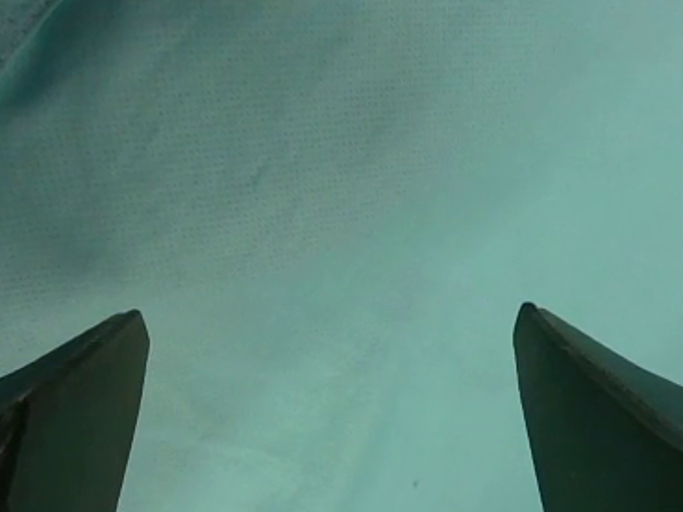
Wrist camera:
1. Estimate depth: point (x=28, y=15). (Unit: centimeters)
13.6 centimeters
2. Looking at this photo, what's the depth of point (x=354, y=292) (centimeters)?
21.5 centimeters
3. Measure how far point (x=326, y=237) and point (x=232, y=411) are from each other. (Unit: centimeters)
5.9 centimeters
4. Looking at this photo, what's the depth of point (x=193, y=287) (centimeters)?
18.7 centimeters
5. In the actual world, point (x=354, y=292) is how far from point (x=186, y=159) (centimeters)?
7.0 centimeters
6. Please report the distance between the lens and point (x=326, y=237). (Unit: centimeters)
20.0 centimeters
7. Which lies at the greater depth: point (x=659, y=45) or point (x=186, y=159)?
point (x=659, y=45)
